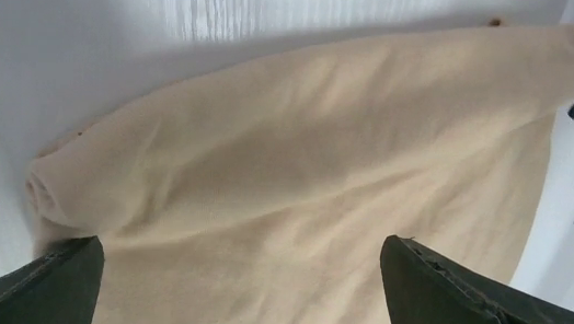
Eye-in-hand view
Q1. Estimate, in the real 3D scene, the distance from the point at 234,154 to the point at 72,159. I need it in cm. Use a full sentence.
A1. The distance separating the point at 234,154 and the point at 72,159 is roughly 5.1 centimeters.

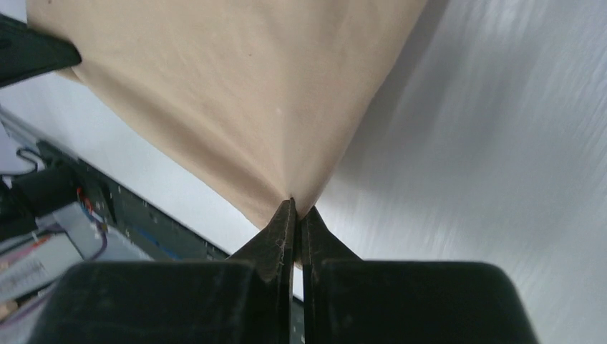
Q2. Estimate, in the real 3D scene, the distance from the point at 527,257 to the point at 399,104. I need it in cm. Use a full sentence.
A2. The distance separating the point at 527,257 and the point at 399,104 is roughly 8.3 centimeters.

